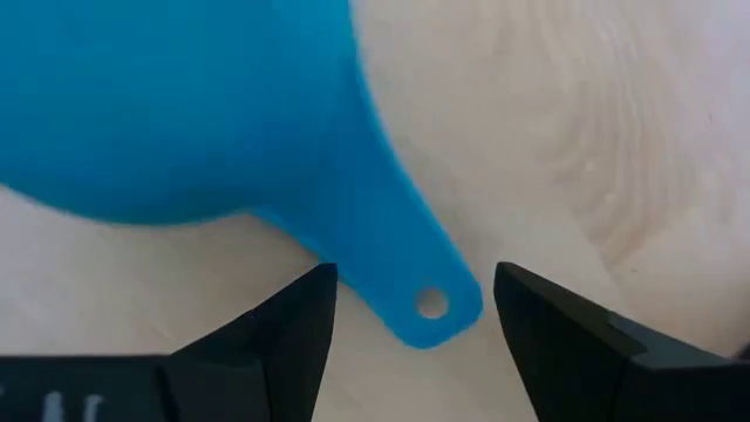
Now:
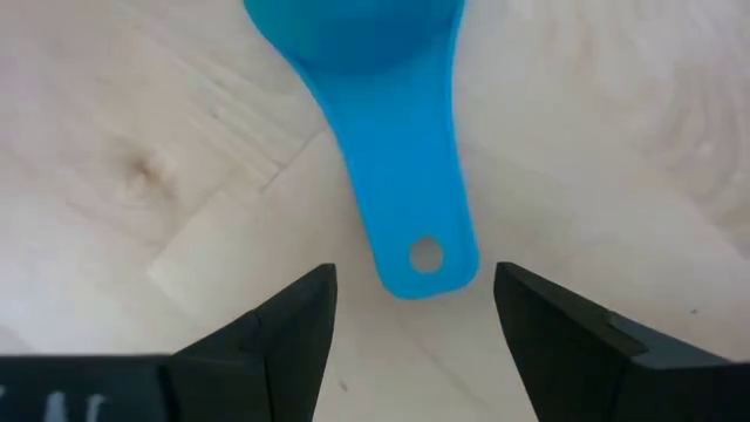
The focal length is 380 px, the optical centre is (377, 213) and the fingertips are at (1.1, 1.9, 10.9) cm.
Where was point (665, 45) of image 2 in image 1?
[570, 57]
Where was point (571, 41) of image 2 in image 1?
[487, 35]
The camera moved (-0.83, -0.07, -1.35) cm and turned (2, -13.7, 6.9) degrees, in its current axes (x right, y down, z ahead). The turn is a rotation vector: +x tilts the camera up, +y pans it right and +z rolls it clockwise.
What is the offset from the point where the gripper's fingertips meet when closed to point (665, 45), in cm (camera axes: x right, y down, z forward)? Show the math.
Match in image 1: (570, 57)
Lens distortion: small
Without the rotation = (570, 57) rotated by (-2, 13.7, -6.9) degrees = (674, 17)
Disparity in y = 17 - 45 = -28 px
Pixels from centre = 17 - 213 = -196 px
Depth = (focal length * move down - pixels from centre * move ahead) / disparity = (380 * (-0.07) - (-196) * (-1.35)) / (-28) = (-26.6 - 264.6) / (-28) = -291.2 / (-28) = 10.4 cm
Right of the camera ≈ 8.0 cm
Down from the camera ≈ -4.7 cm
From the fingertips = (right, down, depth) - fingertips = (8.0, -4.7, 10.4) - (1.1, 1.9, 10.9) = (6.9, -6.6, -0.5) cm
Between the fingers? no
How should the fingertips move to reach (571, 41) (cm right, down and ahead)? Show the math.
Match in image 1: (487, 35)
Lens distortion: small
Without the rotation = (487, 35) rotated by (-2, 13.7, -6.9) degrees = (567, 16)
Disparity in y = 16 - 41 = -25 px
Pixels from centre = 16 - 213 = -197 px
Depth = (focal length * move down - pixels from centre * move ahead) / disparity = (380 * (-0.07) - (-197) * (-1.35)) / (-25) = (-26.6 - 265.95) / (-25) = -292.55 / (-25) = 11.7 cm
Right of the camera = (x - centre x) * depth / focal length = (571 - 377) * 11.7 / 380 = 6.0 cm
Down from the camera = (y - centre y) * depth / focal length = (41 - 213) * 11.7 / 380 = -5.3 cm
From the fingertips = (right, down, depth) - fingertips = (6.0, -5.3, 11.7) - (1.1, 1.9, 10.9) = (4.9, -7.2, 0.8) cm
Between the fingers? no
